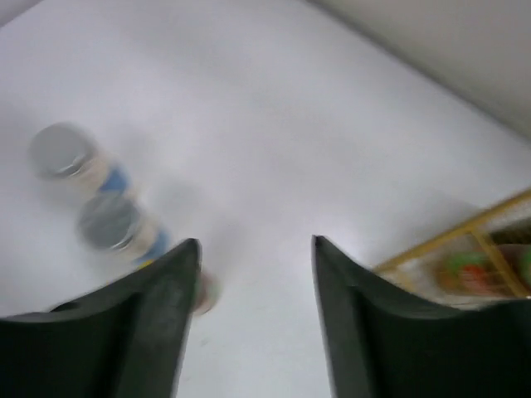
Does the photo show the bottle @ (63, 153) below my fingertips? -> No.
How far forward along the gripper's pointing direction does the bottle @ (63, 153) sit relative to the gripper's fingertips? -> I'd say 173 millimetres.
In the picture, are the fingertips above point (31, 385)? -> Yes.
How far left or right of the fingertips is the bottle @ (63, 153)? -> Something like 204 millimetres to the left.
